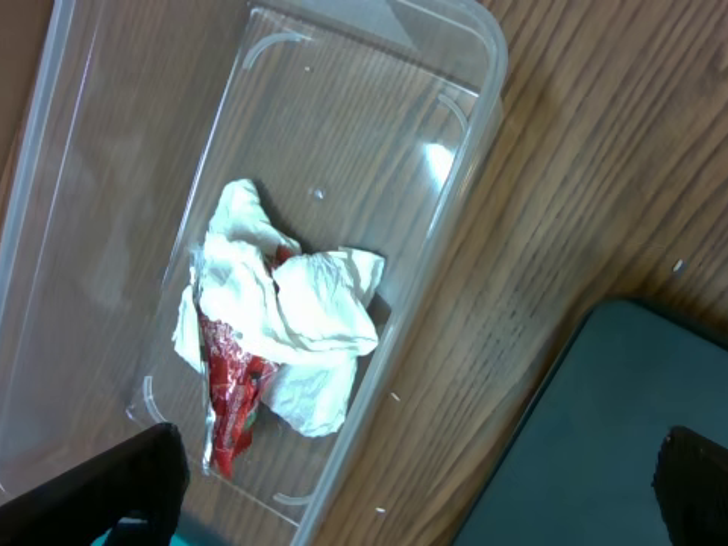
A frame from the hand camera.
Question: From the jaws, how far left or right is the white napkin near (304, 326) in cm? Answer in JSON. Use signs: + is right.
Answer: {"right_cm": -6.2}

Question: Along the gripper's pointing direction, how far is the fingertip plane from the white napkin in cm? Answer in JSON.
Answer: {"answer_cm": 15.2}

